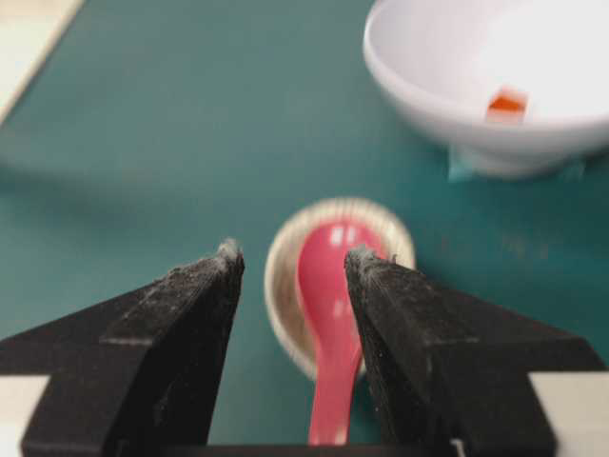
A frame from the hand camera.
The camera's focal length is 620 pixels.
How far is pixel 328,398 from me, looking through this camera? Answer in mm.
220 mm
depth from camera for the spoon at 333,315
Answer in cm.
24.9 cm
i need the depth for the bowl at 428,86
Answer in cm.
34.2 cm
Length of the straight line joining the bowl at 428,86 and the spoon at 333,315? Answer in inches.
6.2 in
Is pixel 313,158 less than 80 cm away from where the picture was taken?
Yes
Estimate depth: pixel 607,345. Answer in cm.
24.7 cm
